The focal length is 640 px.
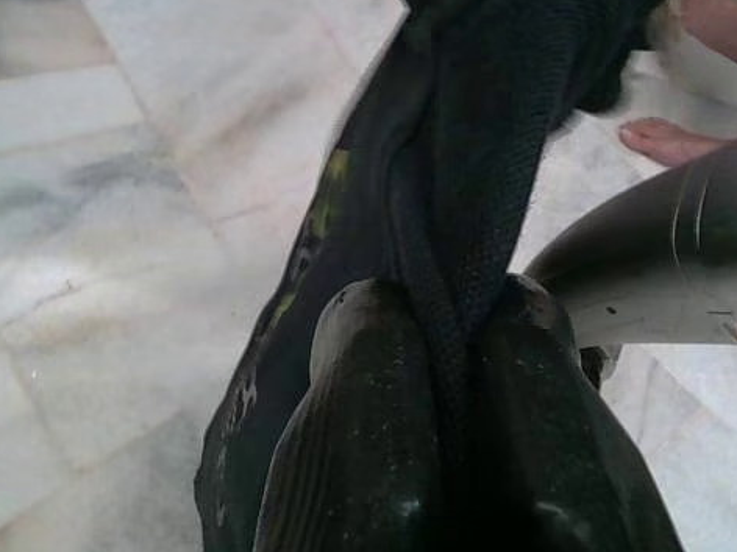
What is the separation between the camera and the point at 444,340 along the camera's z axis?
71 millimetres

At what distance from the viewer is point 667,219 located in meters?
0.312

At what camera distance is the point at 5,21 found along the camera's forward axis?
922 mm

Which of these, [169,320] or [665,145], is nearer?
[169,320]

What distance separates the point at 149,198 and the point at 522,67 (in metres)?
0.819

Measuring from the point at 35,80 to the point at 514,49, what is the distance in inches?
38.45

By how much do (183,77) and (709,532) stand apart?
3.148 feet

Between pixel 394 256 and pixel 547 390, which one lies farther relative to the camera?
pixel 394 256

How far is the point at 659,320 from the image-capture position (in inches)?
13.34

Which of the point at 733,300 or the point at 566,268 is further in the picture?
the point at 566,268

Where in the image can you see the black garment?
[348, 189]

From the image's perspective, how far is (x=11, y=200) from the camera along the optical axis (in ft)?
2.664

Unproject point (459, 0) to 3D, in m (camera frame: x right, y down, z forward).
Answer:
(0.013, -0.040, 0.089)

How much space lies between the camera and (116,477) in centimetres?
69.0

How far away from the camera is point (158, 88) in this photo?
90.7cm

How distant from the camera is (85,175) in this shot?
838mm

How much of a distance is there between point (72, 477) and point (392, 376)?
2.392ft

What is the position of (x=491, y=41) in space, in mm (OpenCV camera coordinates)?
(16, -31, 83)
